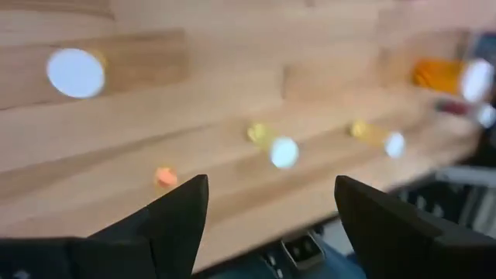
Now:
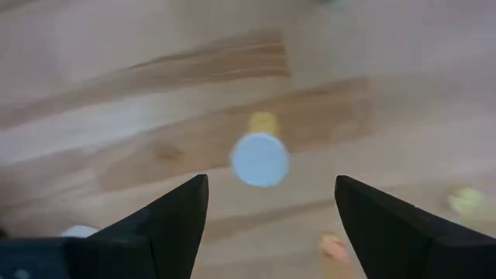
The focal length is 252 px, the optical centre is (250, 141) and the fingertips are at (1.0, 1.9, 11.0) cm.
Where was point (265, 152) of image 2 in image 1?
[83, 63]
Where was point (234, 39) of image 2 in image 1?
out of view
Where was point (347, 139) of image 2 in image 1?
[170, 82]
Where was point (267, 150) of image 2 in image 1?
[85, 62]
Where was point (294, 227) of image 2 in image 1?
[130, 162]
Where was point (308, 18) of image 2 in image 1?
out of view
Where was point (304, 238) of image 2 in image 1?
[141, 173]
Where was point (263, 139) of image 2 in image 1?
[79, 52]
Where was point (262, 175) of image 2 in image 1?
[78, 85]
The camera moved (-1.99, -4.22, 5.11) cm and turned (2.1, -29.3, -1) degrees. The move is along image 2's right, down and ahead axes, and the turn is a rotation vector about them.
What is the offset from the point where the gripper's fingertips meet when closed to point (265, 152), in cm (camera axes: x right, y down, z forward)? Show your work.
Match in image 1: (83, 63)
Lens distortion: small
Without the rotation = (83, 63) rotated by (-2.1, 29.3, 1) degrees = (233, 84)
Disparity in y = 84 - 152 = -68 px
Pixels from centre = 84 - 141 = -57 px
Depth = (focal length * move down - pixels from centre * move ahead) / disparity = (252 * (-4.22) - (-57) * 5.11) / (-68) = (-1063.44 - (-291.27)) / (-68) = -772.17 / (-68) = 11.4 cm
Right of the camera = (x - centre x) * depth / focal length = (265 - 250) * 11.4 / 252 = 0.7 cm
Down from the camera = (y - centre y) * depth / focal length = (152 - 141) * 11.4 / 252 = 0.5 cm
Offset = (right, down, depth) - fingertips = (0.7, 0.5, 11.4) - (1.0, 1.9, 11.0) = (-0.3, -1.4, 0.4) cm
Between the fingers? maybe
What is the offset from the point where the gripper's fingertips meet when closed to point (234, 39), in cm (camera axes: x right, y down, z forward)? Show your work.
Match in image 1: out of view, so can't triangulate
Depth ≈ 15.5 cm
Right of the camera = (x - centre x) * depth / focal length = (234 - 250) * 15.5 / 252 = -1.0 cm
Down from the camera = (y - centre y) * depth / focal length = (39 - 141) * 15.5 / 252 = -6.3 cm
Offset = (right, down, depth) - fingertips = (-1.0, -6.3, 15.5) - (1.0, 1.9, 11.0) = (-2.0, -8.2, 4.5) cm
Between the fingers? no
